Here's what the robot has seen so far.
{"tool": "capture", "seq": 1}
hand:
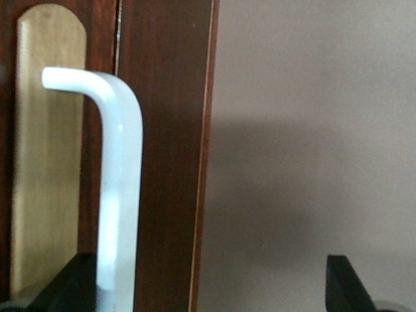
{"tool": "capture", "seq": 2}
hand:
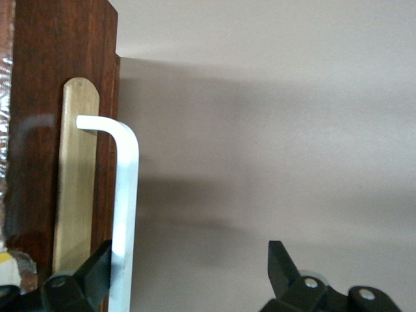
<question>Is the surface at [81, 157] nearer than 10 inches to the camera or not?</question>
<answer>yes</answer>
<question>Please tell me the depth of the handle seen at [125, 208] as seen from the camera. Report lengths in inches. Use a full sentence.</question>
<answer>The handle seen at [125, 208] has a depth from the camera of 5.1 inches.</answer>
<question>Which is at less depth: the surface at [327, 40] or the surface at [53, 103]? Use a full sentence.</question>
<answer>Of the surface at [327, 40] and the surface at [53, 103], the shallower in depth is the surface at [53, 103].</answer>
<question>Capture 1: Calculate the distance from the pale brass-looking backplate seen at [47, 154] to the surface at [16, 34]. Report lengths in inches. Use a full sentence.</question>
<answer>The direct distance between the pale brass-looking backplate seen at [47, 154] and the surface at [16, 34] works out to 1.6 inches.</answer>
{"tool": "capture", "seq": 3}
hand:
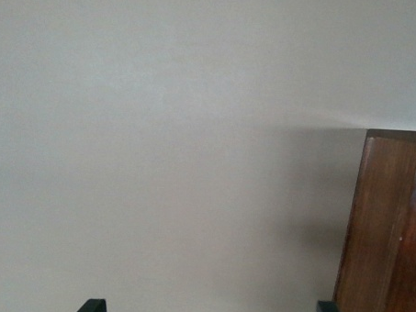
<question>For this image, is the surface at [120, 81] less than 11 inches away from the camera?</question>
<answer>no</answer>
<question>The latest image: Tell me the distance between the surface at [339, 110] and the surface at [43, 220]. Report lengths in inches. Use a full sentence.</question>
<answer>The estimated distance from the surface at [43, 220] to the surface at [339, 110] is 21.6 inches.</answer>
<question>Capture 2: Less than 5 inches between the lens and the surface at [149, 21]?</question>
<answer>no</answer>
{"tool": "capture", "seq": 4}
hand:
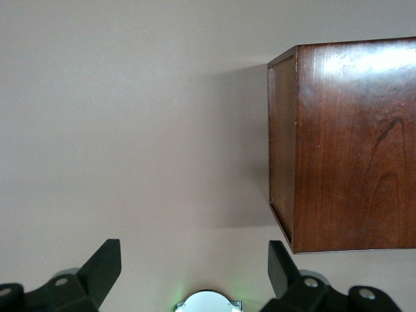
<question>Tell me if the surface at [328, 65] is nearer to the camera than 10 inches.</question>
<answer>no</answer>
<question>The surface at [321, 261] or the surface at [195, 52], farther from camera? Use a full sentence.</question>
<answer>Of the pair the surface at [321, 261] and the surface at [195, 52], the one farther out is the surface at [321, 261].</answer>
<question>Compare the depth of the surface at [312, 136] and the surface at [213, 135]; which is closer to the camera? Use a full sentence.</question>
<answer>In the depth comparison of the surface at [312, 136] and the surface at [213, 135], the closer one is the surface at [312, 136].</answer>
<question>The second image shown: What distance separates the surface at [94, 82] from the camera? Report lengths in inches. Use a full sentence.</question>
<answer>The z-distance from the camera to the surface at [94, 82] is 6.4 inches.</answer>
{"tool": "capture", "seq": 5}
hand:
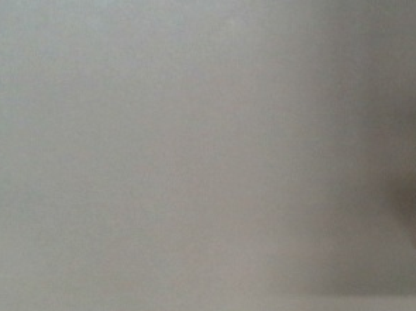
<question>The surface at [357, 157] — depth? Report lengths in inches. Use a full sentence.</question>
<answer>Relative to the camera, the surface at [357, 157] sits at a depth of 24.5 inches.</answer>
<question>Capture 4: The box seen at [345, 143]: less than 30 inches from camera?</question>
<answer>yes</answer>
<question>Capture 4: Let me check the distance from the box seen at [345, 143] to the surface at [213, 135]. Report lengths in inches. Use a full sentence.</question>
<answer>The box seen at [345, 143] and the surface at [213, 135] are 11.8 inches apart.</answer>
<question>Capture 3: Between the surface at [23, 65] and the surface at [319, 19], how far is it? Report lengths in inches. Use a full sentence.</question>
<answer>The straight-line distance between the surface at [319, 19] and the surface at [23, 65] is 19.4 inches.</answer>
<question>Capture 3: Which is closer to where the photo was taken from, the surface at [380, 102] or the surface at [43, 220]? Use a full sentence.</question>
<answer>Weighing the surface at [380, 102] against the surface at [43, 220] for camera distance, the nearer is the surface at [380, 102].</answer>
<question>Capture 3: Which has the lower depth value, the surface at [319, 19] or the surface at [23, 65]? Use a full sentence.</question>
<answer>Between the surface at [319, 19] and the surface at [23, 65], the one closer to the camera is the surface at [319, 19].</answer>
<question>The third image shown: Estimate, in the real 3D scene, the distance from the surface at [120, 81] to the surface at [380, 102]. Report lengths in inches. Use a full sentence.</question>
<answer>distance from the surface at [120, 81] to the surface at [380, 102] is roughly 16.6 inches</answer>
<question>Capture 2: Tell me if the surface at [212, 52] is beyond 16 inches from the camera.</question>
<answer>no</answer>
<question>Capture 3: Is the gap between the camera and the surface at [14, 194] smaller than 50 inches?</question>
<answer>yes</answer>
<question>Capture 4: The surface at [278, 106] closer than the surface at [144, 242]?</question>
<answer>yes</answer>
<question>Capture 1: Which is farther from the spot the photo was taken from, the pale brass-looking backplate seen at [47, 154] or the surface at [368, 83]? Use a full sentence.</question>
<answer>From the camera's viewpoint, the farther of the pale brass-looking backplate seen at [47, 154] and the surface at [368, 83] is the surface at [368, 83].</answer>
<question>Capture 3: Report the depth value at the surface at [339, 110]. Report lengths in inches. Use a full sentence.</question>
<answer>The picture puts the surface at [339, 110] at a depth of 22.0 inches.</answer>
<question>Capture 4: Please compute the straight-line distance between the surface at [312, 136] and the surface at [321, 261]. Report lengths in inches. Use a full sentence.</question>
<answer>The Euclidean distance from the surface at [312, 136] to the surface at [321, 261] measures 17.8 inches.</answer>
